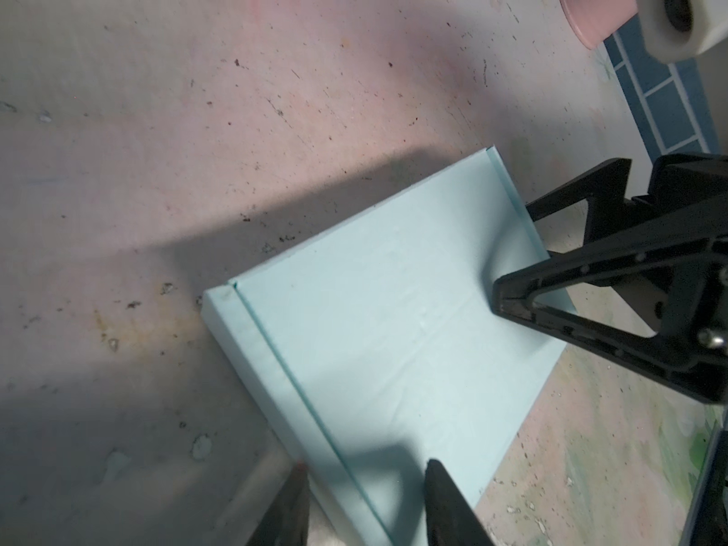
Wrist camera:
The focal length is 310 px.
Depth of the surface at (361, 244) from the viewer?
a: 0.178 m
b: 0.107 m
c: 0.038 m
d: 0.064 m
b: 0.107 m
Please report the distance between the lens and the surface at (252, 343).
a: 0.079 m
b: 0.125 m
a: 0.079 m
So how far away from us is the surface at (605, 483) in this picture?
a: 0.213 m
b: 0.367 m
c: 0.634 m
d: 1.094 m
a: 0.213 m
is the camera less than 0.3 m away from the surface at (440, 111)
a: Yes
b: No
a: Yes
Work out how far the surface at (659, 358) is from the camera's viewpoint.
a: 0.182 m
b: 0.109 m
b: 0.109 m
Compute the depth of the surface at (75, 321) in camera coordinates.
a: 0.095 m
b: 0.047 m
a: 0.095 m
